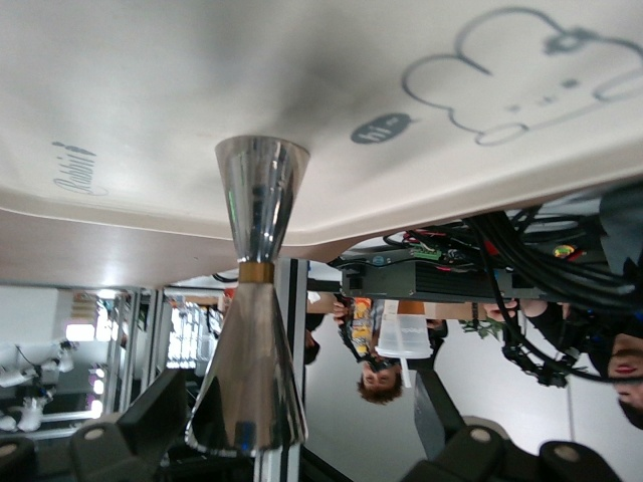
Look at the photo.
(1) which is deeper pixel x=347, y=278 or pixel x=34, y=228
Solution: pixel x=347, y=278
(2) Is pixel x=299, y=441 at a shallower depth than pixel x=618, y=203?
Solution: Yes
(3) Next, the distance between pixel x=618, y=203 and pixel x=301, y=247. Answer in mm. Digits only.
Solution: 257
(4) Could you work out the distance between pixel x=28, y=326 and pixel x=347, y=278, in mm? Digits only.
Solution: 2144
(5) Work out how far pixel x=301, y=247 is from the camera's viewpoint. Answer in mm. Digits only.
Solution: 393
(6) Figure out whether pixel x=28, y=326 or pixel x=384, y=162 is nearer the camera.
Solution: pixel x=384, y=162
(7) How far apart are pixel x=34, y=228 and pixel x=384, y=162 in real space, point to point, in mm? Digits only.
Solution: 359
